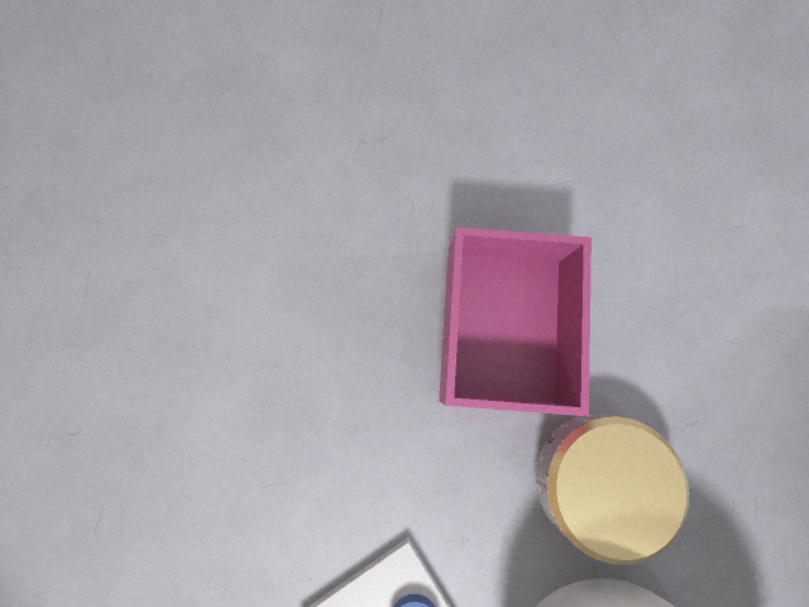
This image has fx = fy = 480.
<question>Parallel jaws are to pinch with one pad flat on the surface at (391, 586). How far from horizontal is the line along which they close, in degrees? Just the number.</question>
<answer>90</answer>
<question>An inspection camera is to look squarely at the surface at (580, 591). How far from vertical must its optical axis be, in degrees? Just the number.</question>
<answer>84</answer>
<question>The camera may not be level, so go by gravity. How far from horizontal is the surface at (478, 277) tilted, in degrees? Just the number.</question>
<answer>0</answer>
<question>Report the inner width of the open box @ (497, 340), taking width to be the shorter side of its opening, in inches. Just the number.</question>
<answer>2.9</answer>
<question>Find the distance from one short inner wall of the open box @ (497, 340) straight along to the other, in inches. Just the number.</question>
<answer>3.8</answer>
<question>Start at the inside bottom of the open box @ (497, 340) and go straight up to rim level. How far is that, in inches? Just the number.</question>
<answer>1.8</answer>
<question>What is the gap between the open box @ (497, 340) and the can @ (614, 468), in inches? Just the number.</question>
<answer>0.3</answer>
